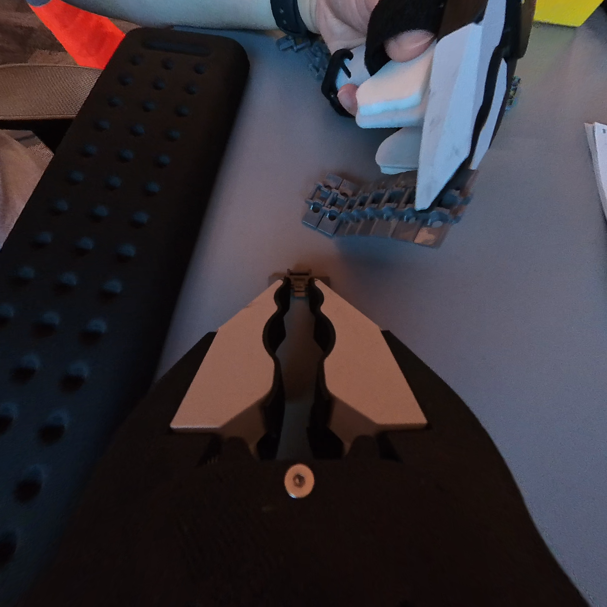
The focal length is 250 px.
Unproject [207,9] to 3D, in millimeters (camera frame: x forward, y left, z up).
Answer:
(200, 76, 231)

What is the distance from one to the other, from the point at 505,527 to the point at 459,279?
0.14 meters

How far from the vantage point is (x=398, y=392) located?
0.07 meters

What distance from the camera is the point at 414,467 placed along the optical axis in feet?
0.18

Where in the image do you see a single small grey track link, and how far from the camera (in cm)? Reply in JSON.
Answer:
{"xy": [298, 279], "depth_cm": 15.7}

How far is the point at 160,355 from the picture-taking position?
0.14m

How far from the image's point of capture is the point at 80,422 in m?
0.11

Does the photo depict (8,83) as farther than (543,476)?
Yes

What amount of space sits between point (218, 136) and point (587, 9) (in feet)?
1.15

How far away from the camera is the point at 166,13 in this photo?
0.690ft

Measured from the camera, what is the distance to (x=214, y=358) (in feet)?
0.28

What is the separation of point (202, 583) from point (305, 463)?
0.076 ft

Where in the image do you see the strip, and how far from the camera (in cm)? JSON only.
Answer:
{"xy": [377, 213], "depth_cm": 13.4}

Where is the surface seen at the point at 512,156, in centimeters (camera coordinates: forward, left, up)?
(19.3, -15.9, 11.2)

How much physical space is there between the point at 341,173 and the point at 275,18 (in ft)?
0.43

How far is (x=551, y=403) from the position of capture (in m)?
0.14

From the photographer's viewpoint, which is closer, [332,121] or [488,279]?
[488,279]

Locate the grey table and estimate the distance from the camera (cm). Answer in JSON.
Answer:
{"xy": [460, 328], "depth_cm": 15.3}

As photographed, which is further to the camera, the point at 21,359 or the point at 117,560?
the point at 21,359

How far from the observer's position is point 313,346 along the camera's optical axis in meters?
0.15

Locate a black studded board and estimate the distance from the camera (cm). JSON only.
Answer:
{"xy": [98, 229], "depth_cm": 14.3}
